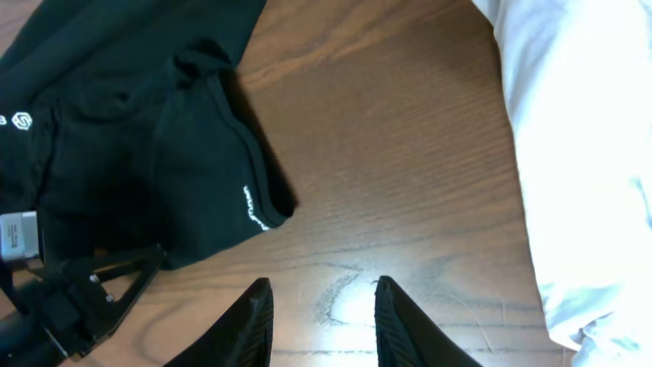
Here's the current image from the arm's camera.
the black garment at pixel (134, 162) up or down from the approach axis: Down.
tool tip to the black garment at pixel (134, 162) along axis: 0.25 m.
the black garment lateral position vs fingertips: Left: 0.20 m.
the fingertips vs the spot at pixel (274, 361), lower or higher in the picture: Higher.
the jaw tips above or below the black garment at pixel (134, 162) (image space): Below.
